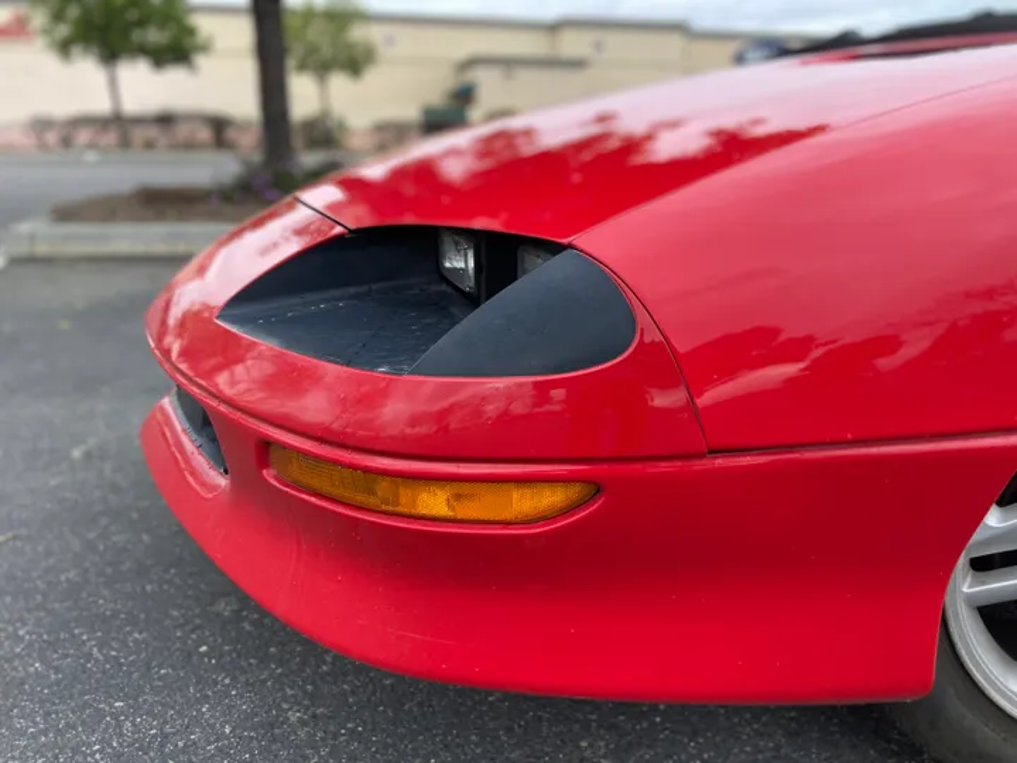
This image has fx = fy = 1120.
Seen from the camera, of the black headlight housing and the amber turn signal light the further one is the black headlight housing.
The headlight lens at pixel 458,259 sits 142cm from the camera.
